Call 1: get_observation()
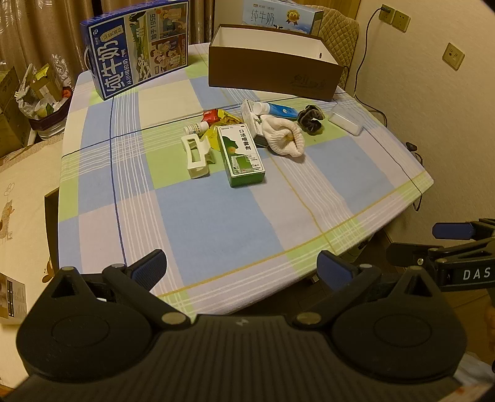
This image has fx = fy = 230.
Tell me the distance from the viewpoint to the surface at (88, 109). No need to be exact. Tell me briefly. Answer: Close to 48 centimetres.
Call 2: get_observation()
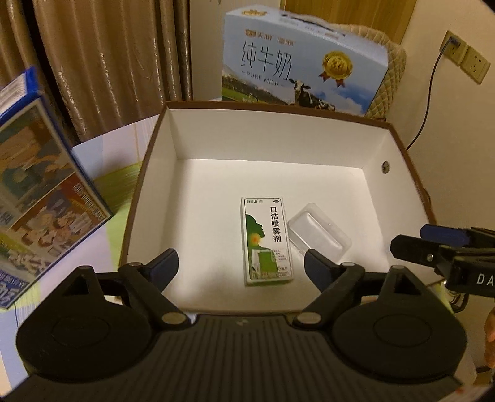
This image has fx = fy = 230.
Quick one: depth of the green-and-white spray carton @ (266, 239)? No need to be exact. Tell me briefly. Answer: That's 28 centimetres.
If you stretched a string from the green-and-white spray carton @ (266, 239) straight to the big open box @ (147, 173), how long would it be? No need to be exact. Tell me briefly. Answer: approx 16 centimetres
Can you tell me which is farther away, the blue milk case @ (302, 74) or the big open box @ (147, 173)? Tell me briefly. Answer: The blue milk case, it's more distant.
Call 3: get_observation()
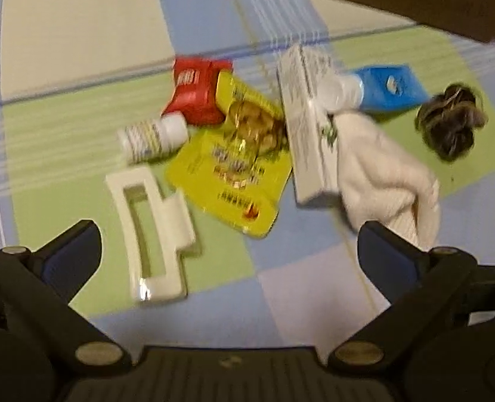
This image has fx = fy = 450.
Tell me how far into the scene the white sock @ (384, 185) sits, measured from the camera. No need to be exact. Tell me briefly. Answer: Approximately 28 centimetres.
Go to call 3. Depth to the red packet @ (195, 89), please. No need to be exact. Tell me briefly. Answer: 32 centimetres.
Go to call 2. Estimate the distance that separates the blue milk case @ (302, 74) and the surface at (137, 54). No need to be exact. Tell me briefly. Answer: That's roughly 110 centimetres.
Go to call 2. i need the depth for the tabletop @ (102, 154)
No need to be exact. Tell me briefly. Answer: I'd estimate 37 centimetres.
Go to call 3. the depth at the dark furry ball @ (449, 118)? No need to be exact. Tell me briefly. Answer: 33 centimetres.
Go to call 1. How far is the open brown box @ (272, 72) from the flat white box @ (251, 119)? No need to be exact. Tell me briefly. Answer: Estimated: 19 centimetres.
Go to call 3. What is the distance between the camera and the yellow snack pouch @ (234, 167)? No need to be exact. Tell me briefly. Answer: Depth: 31 centimetres.
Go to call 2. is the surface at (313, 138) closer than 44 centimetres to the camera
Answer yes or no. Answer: Yes
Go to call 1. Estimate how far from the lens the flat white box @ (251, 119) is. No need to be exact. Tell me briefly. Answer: The flat white box @ (251, 119) sits about 44 centimetres away.
